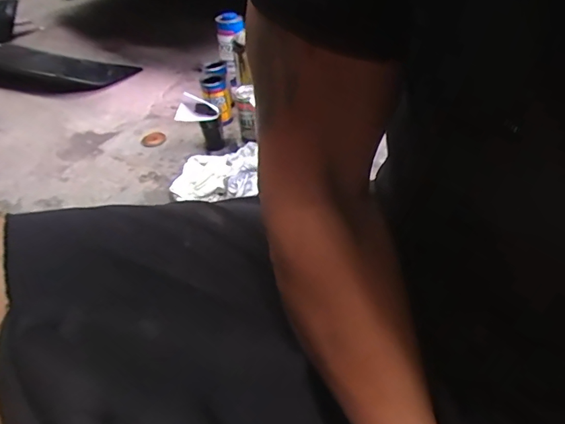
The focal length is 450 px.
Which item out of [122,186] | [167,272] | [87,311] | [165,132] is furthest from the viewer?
[165,132]

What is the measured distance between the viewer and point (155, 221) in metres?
0.309

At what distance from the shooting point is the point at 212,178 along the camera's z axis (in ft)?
3.342

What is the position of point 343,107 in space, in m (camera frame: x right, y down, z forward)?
(0.033, -0.056, 0.244)

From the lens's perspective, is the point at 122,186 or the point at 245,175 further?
the point at 122,186

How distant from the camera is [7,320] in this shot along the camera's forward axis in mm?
230

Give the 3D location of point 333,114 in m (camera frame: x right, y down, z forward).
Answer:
(0.028, -0.053, 0.247)

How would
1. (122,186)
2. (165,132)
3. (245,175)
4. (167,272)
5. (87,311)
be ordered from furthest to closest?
(165,132), (122,186), (245,175), (167,272), (87,311)

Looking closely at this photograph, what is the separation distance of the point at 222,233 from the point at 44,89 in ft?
4.701

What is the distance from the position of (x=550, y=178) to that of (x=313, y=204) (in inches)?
7.56

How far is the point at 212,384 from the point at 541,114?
291 millimetres

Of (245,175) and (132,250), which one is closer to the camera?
(132,250)

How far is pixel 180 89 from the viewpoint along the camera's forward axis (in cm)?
151.6

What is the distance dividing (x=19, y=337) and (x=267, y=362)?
14.5cm

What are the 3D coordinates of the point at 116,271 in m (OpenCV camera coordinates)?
(-0.099, 0.035, 0.269)

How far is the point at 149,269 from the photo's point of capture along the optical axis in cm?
27.7

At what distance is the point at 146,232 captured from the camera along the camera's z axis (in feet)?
0.969

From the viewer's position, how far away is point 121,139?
126.4 centimetres

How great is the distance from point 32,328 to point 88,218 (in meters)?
0.088

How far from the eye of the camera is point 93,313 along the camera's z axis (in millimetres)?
250

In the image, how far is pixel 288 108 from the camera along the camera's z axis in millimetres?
250

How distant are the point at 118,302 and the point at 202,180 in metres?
0.776
